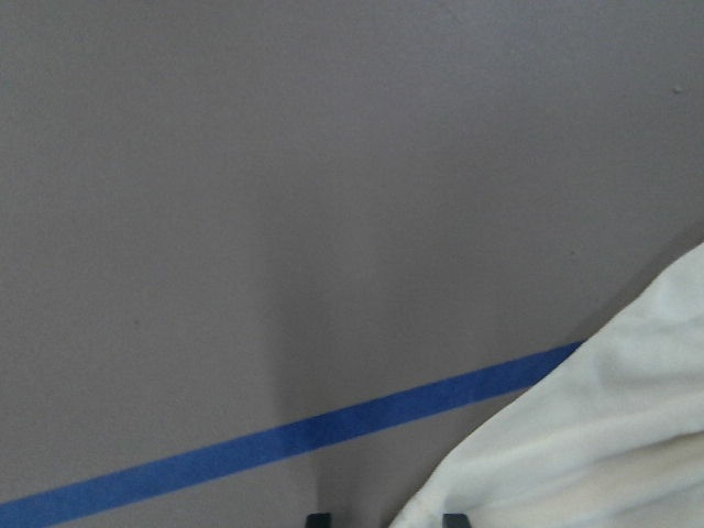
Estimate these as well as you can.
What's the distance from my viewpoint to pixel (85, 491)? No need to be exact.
In this image, the depth of pixel (85, 491) is roughly 15 centimetres.
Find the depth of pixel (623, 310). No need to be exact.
The estimated depth of pixel (623, 310) from the camera is 17 centimetres.
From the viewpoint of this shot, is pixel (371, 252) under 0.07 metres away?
no
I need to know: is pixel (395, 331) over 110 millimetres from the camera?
yes
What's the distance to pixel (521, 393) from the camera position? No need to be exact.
Seen from the camera, pixel (521, 393) lies at a depth of 17 centimetres.
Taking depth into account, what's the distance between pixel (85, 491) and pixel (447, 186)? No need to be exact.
In the real scene, pixel (85, 491) and pixel (447, 186) are separated by 14 centimetres, point to point.
